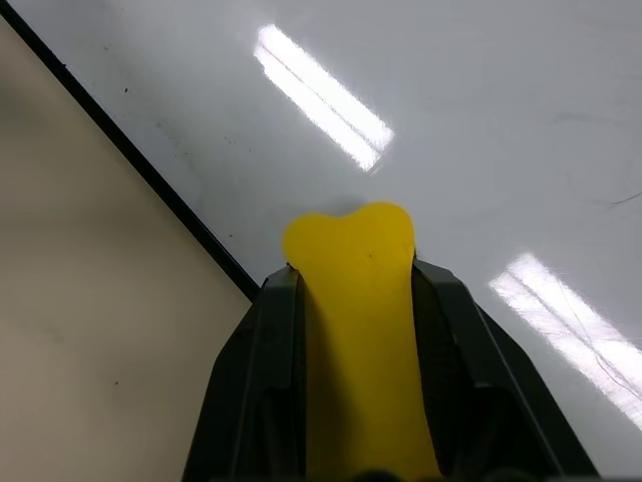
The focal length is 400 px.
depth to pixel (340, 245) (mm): 92
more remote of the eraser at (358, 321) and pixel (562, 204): pixel (562, 204)
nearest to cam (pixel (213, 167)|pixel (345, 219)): pixel (345, 219)
